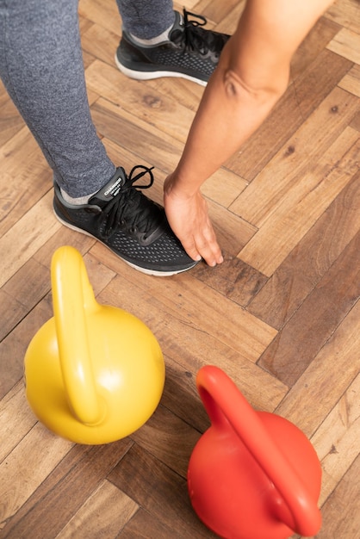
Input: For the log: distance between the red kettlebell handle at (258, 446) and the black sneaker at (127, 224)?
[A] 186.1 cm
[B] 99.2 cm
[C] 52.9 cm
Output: C
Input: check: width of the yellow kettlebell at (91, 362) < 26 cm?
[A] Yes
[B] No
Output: A
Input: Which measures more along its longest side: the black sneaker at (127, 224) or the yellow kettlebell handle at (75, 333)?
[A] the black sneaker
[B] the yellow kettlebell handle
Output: A
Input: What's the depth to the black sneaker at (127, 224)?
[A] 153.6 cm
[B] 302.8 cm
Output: A
